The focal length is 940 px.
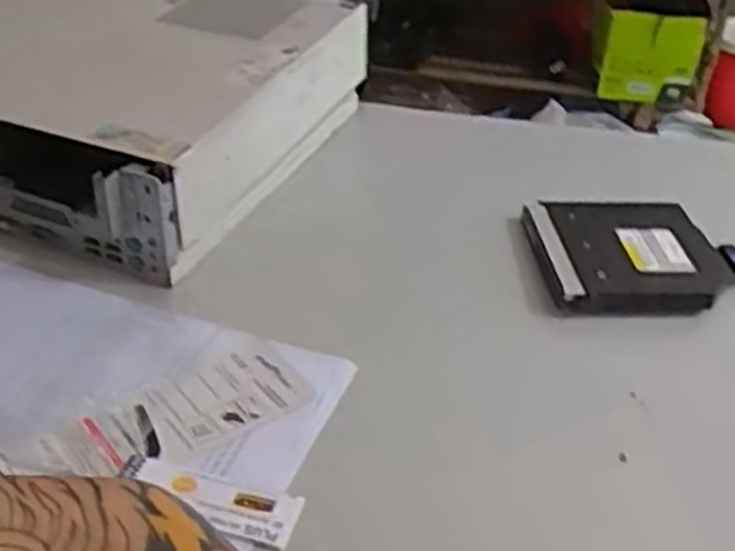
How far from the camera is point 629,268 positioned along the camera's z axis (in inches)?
27.60

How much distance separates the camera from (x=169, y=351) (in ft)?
2.205

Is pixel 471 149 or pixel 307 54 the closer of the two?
pixel 307 54

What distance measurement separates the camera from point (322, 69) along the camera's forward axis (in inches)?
34.10

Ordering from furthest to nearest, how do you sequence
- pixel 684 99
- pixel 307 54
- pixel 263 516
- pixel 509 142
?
pixel 684 99 > pixel 509 142 > pixel 307 54 > pixel 263 516

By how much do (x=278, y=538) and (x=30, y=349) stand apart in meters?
0.313

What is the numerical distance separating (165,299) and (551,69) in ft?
7.370

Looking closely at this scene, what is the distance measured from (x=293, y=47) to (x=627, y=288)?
36.4 centimetres

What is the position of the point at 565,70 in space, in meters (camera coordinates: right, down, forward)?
(0.547, -0.567, 2.653)

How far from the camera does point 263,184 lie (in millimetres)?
794

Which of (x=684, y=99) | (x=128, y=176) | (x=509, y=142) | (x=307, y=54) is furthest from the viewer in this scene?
(x=684, y=99)

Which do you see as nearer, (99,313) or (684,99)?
(99,313)

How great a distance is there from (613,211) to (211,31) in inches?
16.98

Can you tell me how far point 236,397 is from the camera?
0.598 meters

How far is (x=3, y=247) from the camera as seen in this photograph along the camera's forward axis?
792 mm

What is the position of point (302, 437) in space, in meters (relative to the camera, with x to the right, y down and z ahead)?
(-0.040, 0.099, 0.569)

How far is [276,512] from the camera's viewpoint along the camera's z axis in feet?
1.698

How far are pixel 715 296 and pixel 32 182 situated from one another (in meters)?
0.530

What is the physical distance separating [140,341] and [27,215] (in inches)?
6.59

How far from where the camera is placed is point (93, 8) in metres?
1.000

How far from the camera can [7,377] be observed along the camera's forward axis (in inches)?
28.46

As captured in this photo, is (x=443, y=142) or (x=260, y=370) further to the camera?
(x=443, y=142)

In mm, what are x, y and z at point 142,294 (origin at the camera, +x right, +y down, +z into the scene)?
(-167, 14, 699)
